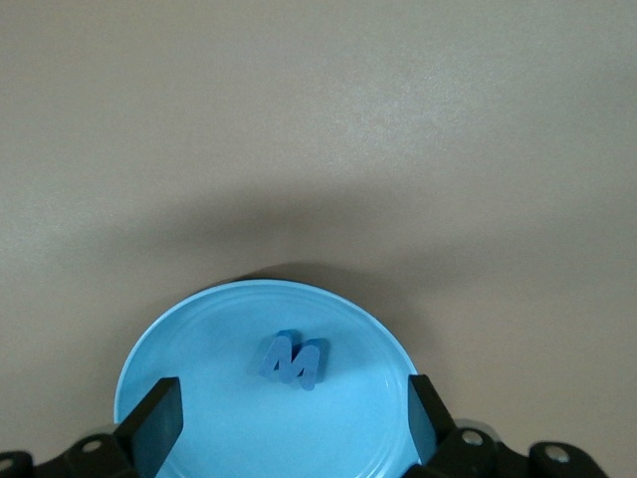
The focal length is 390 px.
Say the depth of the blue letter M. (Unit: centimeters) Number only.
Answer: 24.7
